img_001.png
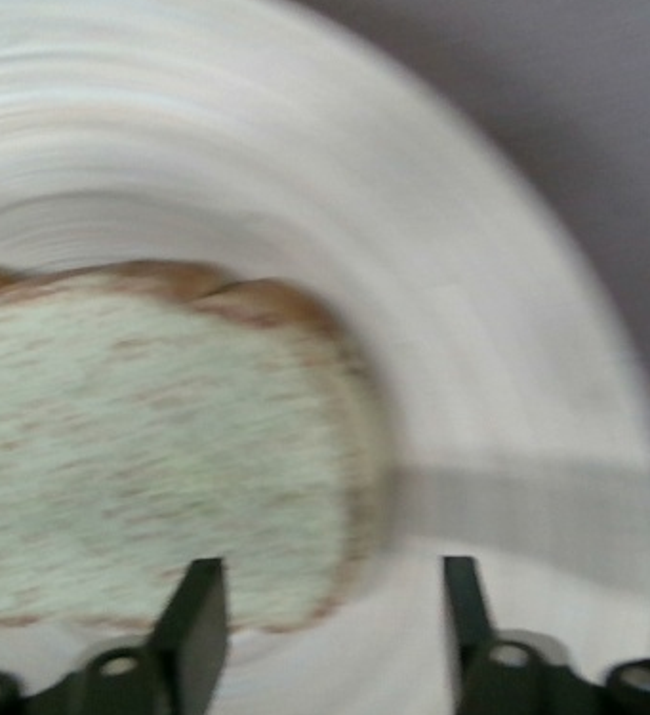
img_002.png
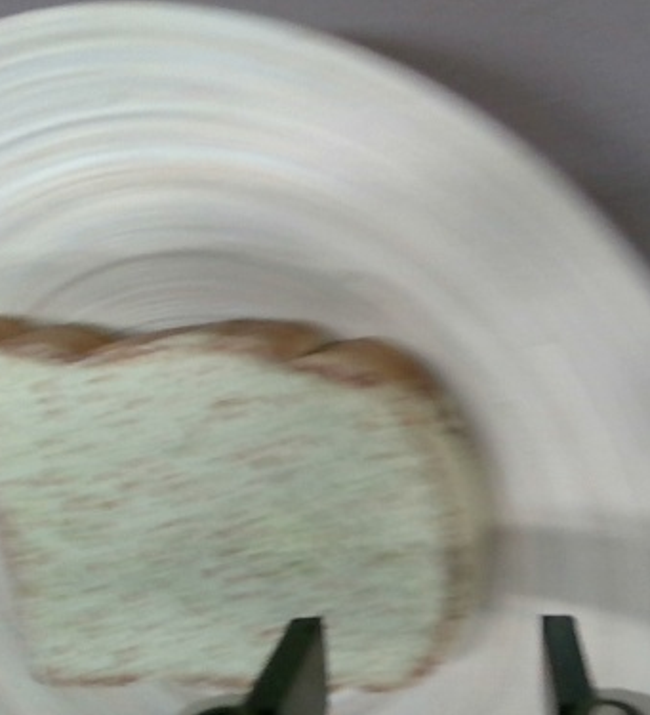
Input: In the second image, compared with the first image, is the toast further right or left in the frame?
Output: right
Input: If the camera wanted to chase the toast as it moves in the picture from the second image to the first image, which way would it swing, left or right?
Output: left
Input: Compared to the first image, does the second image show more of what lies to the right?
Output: no
